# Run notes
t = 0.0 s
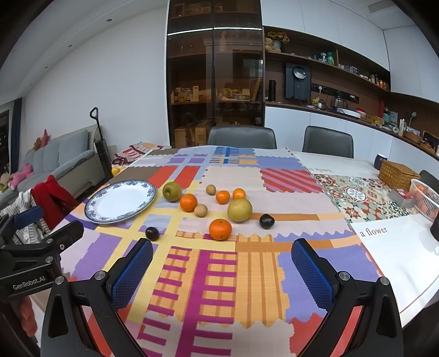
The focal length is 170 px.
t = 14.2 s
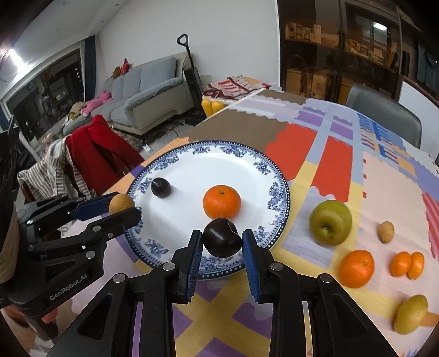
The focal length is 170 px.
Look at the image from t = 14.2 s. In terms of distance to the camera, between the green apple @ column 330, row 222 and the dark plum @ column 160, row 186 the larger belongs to the dark plum.
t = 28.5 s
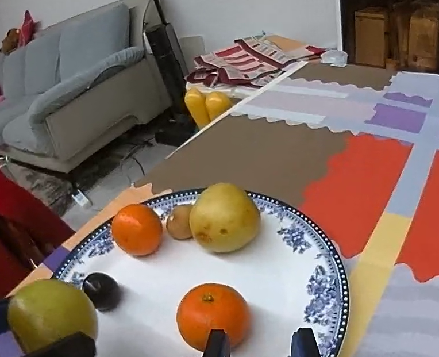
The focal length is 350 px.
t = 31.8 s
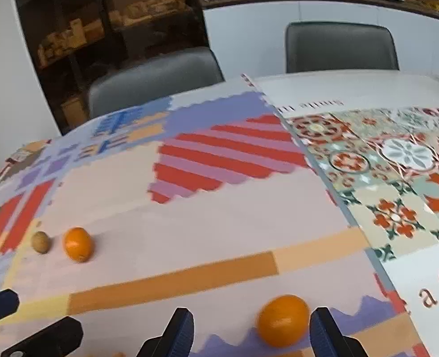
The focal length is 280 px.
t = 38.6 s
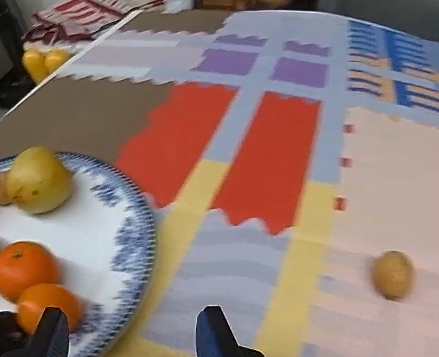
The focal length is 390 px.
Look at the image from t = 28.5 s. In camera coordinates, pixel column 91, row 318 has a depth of 15.8 cm.
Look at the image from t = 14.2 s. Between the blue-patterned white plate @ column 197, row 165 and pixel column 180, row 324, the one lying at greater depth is the blue-patterned white plate @ column 197, row 165.
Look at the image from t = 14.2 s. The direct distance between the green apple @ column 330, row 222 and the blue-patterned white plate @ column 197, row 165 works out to 19.8 cm.
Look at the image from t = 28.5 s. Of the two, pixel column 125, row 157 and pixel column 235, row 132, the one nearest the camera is pixel column 235, row 132.
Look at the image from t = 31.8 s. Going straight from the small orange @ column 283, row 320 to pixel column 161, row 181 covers 23.6 cm.
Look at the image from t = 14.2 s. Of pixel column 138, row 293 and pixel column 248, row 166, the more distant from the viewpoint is pixel column 248, row 166.
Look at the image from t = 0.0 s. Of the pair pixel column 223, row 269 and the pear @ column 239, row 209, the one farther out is the pear @ column 239, row 209.
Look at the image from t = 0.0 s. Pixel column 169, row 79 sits 121.8 cm from the camera.
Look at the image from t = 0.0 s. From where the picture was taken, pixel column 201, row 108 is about 140.7 cm away.
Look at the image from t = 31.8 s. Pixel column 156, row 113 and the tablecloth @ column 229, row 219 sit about 39.4 cm from each other.
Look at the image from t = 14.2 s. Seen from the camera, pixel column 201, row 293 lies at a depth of 14.0 cm.
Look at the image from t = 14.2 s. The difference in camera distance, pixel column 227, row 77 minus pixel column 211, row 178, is 125.1 cm.
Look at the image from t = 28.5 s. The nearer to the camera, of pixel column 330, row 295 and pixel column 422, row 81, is pixel column 330, row 295.
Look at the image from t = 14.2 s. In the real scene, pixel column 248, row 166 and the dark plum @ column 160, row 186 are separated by 12.5 cm, point to point.
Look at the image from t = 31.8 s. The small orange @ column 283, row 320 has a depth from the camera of 13.9 cm.
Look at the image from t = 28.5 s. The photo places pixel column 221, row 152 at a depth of 38.3 cm.
